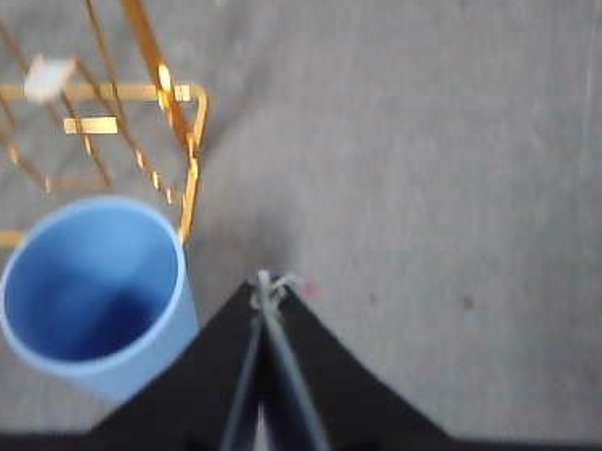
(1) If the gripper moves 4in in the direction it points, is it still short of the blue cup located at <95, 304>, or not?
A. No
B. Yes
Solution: B. Yes
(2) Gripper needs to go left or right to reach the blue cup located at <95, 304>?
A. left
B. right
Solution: A. left
